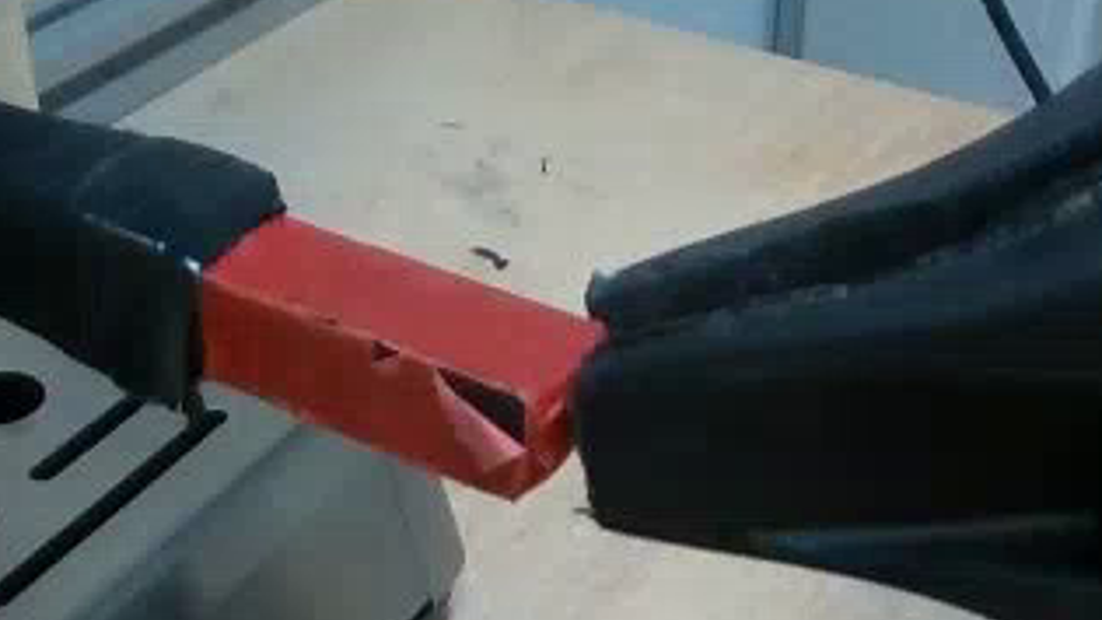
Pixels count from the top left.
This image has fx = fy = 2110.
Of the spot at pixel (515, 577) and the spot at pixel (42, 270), the spot at pixel (42, 270) is higher.
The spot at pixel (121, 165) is 6 in above the table.
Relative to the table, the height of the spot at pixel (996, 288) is 7 in.
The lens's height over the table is 11 in.
